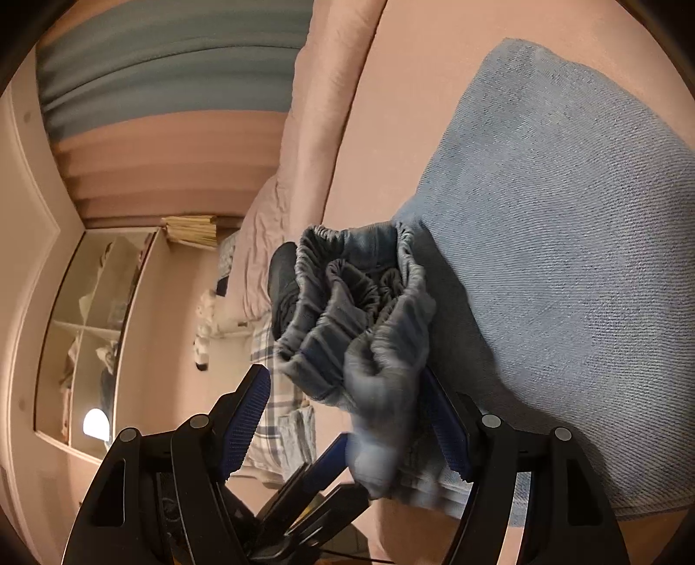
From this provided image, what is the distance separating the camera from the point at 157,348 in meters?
1.269

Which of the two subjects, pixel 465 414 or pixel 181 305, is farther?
pixel 181 305

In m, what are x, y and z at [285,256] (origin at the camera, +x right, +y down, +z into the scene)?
(-0.166, -0.104, 0.697)

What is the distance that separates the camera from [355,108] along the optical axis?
355 millimetres

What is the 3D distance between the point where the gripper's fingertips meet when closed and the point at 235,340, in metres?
1.258

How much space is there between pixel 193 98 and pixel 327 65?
1012 mm

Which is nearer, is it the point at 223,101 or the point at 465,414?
the point at 465,414

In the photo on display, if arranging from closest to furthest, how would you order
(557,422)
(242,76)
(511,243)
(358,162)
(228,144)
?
(557,422) → (511,243) → (358,162) → (242,76) → (228,144)

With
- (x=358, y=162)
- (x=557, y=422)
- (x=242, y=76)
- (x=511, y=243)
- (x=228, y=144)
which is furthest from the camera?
(x=228, y=144)

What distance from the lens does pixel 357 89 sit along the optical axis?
0.345 meters

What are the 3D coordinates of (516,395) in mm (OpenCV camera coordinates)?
(74, 44, 94)

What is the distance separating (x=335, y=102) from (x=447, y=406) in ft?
1.547

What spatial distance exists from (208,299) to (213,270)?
0.255 m

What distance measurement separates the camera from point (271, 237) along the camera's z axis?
1.043 metres

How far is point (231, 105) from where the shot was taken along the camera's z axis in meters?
0.942

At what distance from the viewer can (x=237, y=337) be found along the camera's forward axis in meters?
1.238

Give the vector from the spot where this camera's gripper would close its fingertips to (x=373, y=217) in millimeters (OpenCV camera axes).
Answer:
(28, -125, 165)

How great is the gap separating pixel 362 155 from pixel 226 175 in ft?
4.136

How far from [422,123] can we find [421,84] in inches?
1.70

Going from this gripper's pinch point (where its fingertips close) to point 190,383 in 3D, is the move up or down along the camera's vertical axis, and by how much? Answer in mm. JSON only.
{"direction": "down", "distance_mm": 466}

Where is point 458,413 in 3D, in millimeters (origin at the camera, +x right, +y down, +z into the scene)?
(38, 41, 80)

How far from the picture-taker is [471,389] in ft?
0.395

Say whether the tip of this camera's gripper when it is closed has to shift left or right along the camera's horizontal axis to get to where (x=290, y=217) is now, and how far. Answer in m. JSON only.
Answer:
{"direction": "left", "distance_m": 0.151}

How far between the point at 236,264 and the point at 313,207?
68.1 centimetres

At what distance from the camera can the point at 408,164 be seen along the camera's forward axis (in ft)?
0.690

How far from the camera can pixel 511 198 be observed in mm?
96

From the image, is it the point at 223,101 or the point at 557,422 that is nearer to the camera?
the point at 557,422
